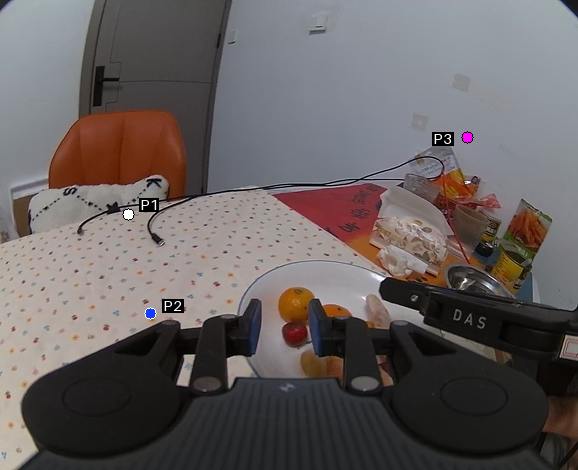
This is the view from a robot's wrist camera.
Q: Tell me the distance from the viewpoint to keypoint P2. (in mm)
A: From the lens, keypoint P2 is about 252 mm away.
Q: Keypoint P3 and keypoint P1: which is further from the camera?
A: Of keypoint P3 and keypoint P1, the more remote from the camera is keypoint P3.
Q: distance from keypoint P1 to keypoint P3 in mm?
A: A string stretched from keypoint P1 to keypoint P3 would measure 891 mm.
